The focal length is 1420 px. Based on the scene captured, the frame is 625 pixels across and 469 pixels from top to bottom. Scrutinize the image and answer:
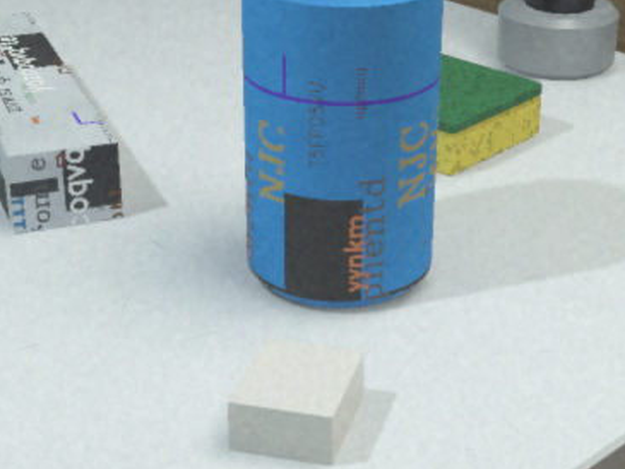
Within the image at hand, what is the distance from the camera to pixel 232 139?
705 mm

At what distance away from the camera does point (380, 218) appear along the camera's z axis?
53.2 centimetres

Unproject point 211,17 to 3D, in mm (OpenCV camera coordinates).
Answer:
(-61, -132, 877)

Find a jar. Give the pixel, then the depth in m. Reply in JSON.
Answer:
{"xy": [341, 100], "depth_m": 0.508}

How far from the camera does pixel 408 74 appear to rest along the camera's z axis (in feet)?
1.682

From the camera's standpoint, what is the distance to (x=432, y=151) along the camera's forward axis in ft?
1.780

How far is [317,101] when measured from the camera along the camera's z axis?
1.673ft

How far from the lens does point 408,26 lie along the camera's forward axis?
50.4 centimetres

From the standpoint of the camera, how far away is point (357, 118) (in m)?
0.512

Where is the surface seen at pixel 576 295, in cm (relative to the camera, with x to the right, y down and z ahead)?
(10.6, 2.4, 56.2)

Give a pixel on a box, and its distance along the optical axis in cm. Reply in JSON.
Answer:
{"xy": [31, 124], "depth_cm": 62.4}

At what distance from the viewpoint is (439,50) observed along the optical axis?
528 mm
